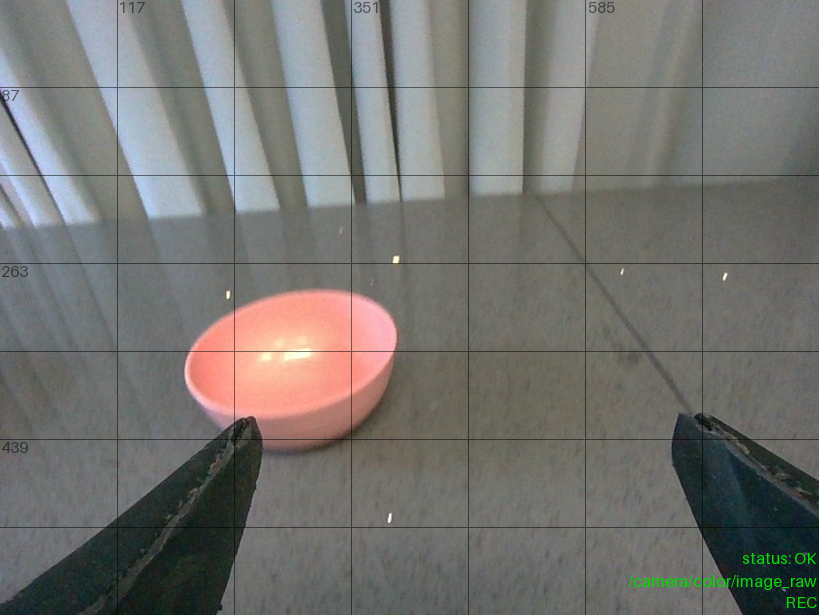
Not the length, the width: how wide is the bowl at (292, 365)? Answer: 125 millimetres.
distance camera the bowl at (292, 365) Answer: 387 millimetres.
